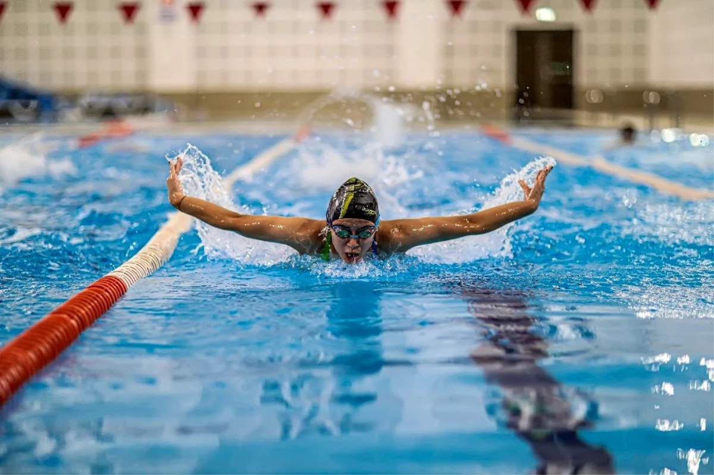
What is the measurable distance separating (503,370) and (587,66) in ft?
51.7

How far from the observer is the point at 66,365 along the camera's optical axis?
2.48m

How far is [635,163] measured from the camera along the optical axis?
936 cm

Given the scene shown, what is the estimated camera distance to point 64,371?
2.43 meters

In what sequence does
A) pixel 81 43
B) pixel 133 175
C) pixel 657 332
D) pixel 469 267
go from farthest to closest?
pixel 81 43 > pixel 133 175 > pixel 469 267 > pixel 657 332

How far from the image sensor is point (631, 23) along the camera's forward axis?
1689cm

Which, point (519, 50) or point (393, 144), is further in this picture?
point (519, 50)

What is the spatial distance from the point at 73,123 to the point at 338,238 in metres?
12.0

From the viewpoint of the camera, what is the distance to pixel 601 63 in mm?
17000

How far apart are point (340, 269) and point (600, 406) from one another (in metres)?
1.77

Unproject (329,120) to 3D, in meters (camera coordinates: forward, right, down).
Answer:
(16.50, -0.55, -2.37)

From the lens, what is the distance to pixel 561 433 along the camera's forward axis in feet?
6.48

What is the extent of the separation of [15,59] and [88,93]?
1720 mm

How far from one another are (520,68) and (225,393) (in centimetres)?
1615

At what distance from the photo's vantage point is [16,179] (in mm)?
7766

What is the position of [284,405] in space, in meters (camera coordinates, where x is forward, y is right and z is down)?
(2.15, -0.19, 0.44)

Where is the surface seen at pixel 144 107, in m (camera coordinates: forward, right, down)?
(15.44, -4.02, -2.46)

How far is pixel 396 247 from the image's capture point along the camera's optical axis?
3783 millimetres

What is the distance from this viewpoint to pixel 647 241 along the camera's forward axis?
4.74 m

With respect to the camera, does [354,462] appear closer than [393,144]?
Yes

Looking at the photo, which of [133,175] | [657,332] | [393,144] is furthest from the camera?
[393,144]

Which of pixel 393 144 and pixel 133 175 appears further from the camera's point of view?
pixel 393 144

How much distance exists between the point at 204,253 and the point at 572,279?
6.26 ft
